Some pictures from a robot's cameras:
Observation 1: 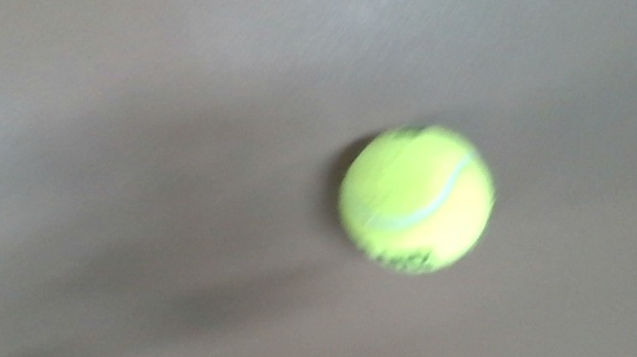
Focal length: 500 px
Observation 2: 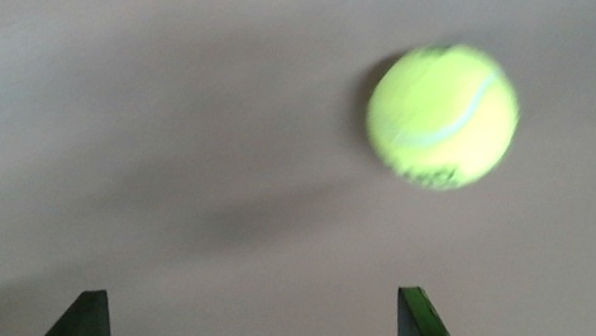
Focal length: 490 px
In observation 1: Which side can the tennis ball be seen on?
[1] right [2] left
1
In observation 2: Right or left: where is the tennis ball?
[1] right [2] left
1
